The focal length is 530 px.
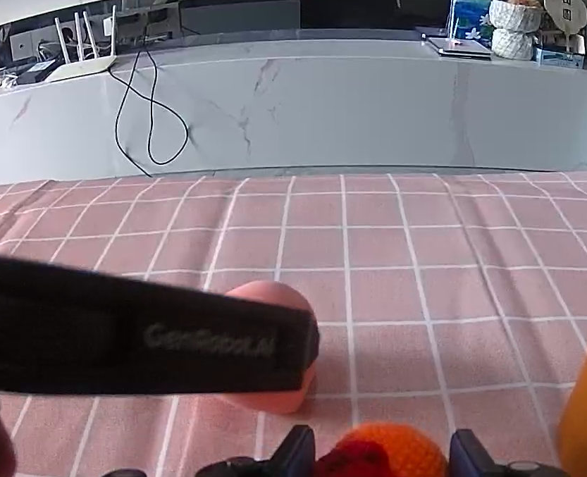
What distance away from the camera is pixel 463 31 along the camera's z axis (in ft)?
4.611

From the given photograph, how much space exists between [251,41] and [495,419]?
55.72 inches

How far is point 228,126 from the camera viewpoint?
137.3cm

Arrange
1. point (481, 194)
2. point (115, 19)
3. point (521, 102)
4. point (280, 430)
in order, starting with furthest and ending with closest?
point (115, 19)
point (521, 102)
point (481, 194)
point (280, 430)

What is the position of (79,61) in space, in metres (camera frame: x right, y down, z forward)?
(-0.648, -0.537, 1.433)

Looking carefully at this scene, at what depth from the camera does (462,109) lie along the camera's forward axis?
4.283 ft

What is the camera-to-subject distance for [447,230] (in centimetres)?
32.9

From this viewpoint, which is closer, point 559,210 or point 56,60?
point 559,210

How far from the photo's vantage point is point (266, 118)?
1356 mm

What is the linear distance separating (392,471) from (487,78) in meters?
1.311

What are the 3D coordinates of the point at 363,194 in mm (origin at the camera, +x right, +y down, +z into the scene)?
(50, -32, 378)

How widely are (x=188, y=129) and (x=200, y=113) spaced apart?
0.185ft

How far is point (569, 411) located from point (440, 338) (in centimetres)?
8.0

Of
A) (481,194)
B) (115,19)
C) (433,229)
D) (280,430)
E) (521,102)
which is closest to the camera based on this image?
(280,430)

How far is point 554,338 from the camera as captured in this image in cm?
23.7

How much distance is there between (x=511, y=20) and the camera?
1252 mm

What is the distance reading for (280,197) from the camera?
379mm

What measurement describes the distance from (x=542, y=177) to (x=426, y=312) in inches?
8.34

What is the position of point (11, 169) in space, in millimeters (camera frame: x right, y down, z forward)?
(-868, -235, 1451)

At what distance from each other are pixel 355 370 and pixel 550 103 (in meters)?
1.291

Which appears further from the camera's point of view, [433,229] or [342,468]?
[433,229]

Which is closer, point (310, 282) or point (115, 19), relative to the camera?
point (310, 282)

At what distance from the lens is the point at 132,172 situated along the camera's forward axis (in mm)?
1446
